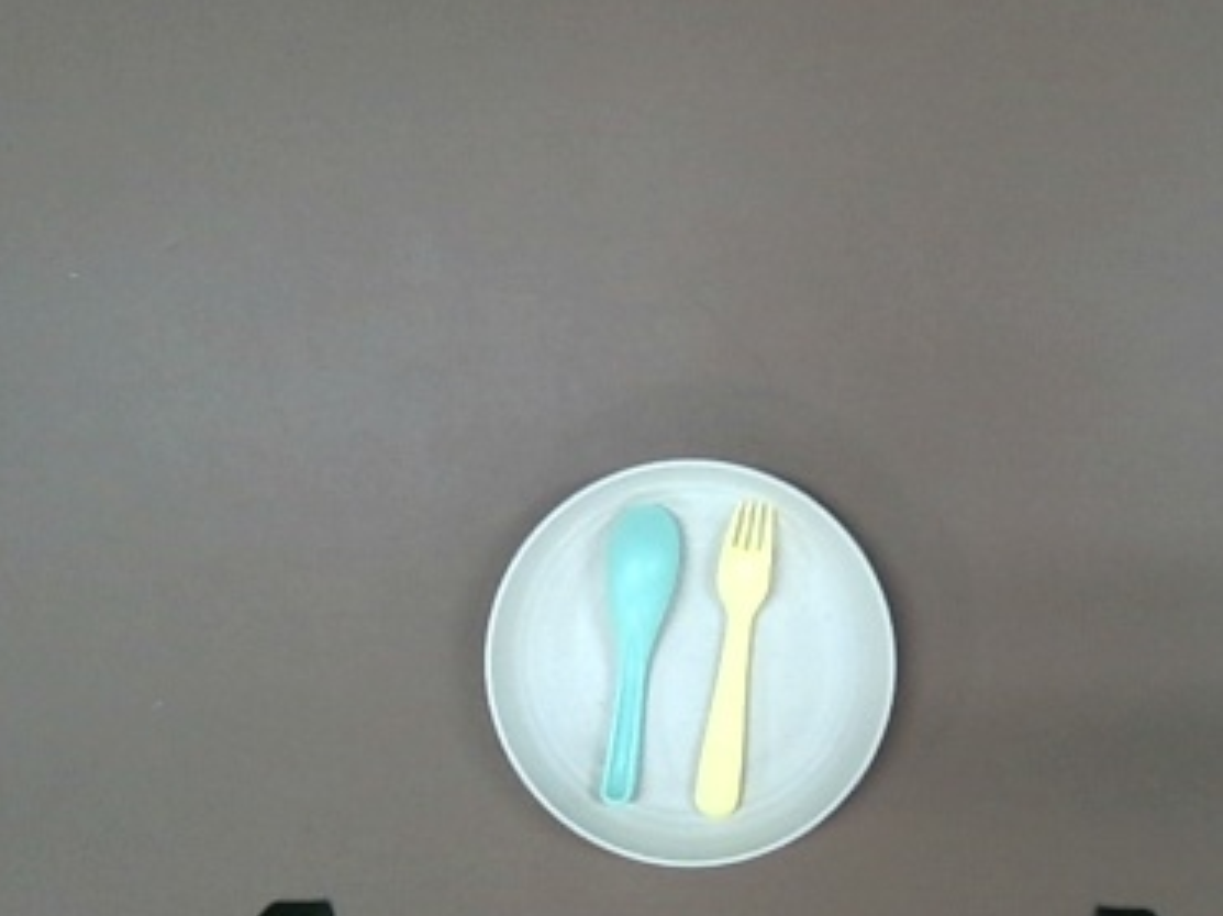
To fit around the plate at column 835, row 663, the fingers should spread 203 mm.
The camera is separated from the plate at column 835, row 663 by 641 mm.
